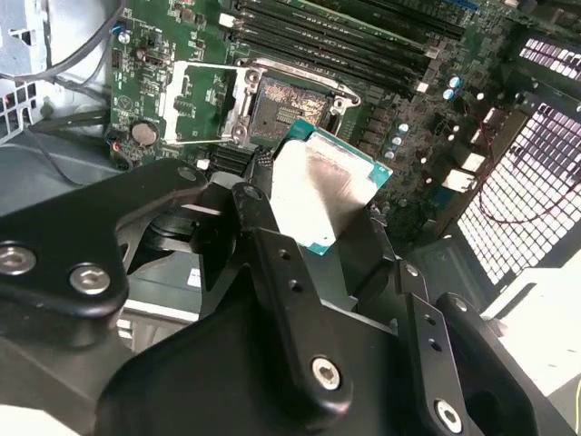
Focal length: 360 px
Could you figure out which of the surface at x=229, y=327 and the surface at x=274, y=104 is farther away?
the surface at x=274, y=104
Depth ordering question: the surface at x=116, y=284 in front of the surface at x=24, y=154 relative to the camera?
yes
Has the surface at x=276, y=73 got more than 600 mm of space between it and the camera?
no
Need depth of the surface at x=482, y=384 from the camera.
approx. 92 mm
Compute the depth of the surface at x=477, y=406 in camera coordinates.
approx. 90 mm
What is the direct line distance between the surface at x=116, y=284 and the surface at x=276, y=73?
approx. 248 mm
